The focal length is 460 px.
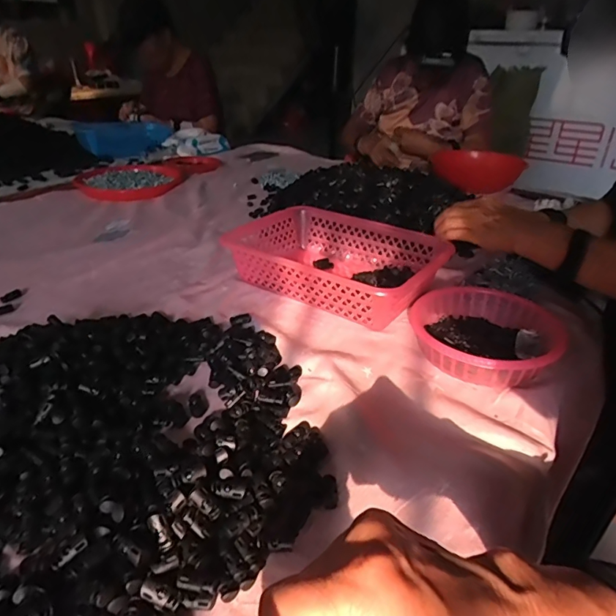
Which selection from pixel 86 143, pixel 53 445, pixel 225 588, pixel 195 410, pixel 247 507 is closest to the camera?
pixel 225 588

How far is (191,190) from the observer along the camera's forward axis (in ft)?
3.59

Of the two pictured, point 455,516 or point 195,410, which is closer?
point 455,516

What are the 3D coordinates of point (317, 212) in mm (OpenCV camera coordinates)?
(16, -163, 784)

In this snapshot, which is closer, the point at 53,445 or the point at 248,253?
the point at 53,445

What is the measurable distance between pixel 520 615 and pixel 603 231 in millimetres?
751

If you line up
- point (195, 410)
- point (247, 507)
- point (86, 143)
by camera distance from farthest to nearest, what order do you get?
point (86, 143)
point (195, 410)
point (247, 507)

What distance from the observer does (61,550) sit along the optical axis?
1.045 feet

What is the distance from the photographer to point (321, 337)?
1.953 ft

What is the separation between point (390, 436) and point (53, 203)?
90.8 centimetres

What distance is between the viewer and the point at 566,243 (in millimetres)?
605

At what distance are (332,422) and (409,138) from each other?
40.97 inches

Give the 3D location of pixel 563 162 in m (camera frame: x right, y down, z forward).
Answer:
(1.108, -0.632, 1.995)

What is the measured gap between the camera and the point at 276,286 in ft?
2.19

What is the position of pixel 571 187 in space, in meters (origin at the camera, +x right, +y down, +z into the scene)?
(1.198, -0.549, 2.092)

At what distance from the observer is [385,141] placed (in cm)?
123.8

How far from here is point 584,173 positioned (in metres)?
1.98

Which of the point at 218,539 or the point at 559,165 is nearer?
the point at 218,539

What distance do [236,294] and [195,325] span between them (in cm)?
10.2

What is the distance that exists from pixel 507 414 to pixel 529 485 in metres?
0.08

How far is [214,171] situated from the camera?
4.101 ft

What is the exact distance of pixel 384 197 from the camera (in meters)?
0.90

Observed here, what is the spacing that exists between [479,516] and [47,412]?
0.38 meters
